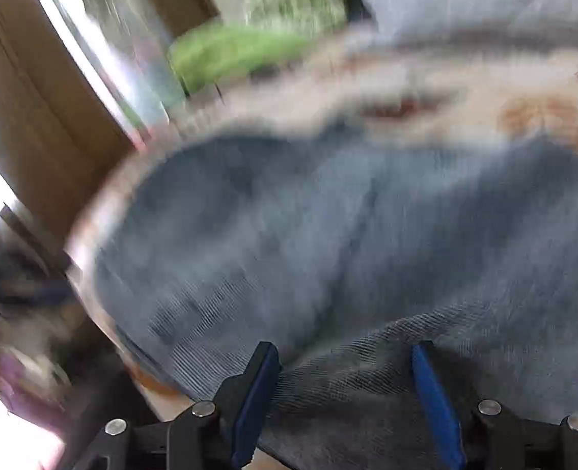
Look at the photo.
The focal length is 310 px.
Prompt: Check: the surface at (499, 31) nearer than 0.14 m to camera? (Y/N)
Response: N

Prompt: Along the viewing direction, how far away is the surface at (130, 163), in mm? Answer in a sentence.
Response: The depth of the surface at (130, 163) is 596 mm.

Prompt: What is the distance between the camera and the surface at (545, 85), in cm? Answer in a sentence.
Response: The distance between the lens and the surface at (545, 85) is 21.9 cm.

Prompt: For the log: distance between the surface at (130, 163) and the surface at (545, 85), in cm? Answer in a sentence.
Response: The estimated distance from the surface at (545, 85) to the surface at (130, 163) is 70.8 cm.

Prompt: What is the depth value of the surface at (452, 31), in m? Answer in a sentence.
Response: Measured from the camera, the surface at (452, 31) is 0.344 m away.

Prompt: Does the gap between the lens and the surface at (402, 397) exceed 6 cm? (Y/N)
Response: Y

